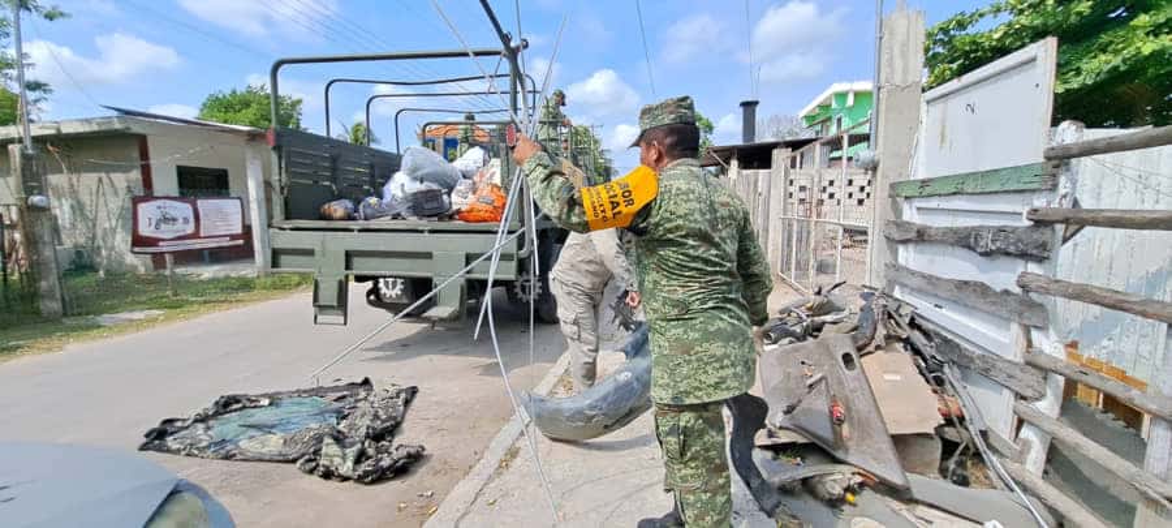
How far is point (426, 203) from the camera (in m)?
4.54
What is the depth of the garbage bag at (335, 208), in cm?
470.7
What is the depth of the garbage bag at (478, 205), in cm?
434.0
